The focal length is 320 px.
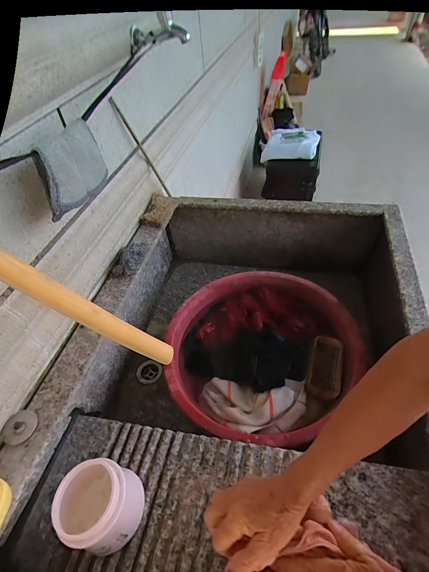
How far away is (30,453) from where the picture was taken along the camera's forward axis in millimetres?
427

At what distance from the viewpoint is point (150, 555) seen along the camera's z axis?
405 millimetres

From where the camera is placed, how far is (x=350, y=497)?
395 mm

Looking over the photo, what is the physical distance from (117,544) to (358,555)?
11.33 inches

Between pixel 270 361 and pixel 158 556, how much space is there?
1.136 ft

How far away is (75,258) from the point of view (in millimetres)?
532

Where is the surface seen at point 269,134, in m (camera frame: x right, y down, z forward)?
(0.376, -1.039, 2.163)

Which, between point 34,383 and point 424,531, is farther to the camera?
point 34,383

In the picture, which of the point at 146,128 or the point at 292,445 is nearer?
the point at 292,445

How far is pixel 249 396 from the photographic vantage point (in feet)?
1.927

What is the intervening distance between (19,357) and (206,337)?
33.7 centimetres

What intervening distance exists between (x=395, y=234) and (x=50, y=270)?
65.8 centimetres

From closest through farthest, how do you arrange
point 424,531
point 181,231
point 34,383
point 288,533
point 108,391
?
1. point 288,533
2. point 424,531
3. point 34,383
4. point 108,391
5. point 181,231

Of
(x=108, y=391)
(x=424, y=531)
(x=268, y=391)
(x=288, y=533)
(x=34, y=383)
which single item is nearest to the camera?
(x=288, y=533)

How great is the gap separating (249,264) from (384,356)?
1.973 ft

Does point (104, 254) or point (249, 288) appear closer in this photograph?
point (104, 254)

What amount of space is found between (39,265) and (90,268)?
0.121 m

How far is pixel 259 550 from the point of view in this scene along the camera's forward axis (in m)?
0.319

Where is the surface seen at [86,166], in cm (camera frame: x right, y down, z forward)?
(-18.4, -17.1, 45.3)

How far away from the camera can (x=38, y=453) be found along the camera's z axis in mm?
429

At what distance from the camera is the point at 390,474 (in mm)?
401

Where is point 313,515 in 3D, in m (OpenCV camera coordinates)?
(0.118, 0.273, 0.376)

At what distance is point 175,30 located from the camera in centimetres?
58.3
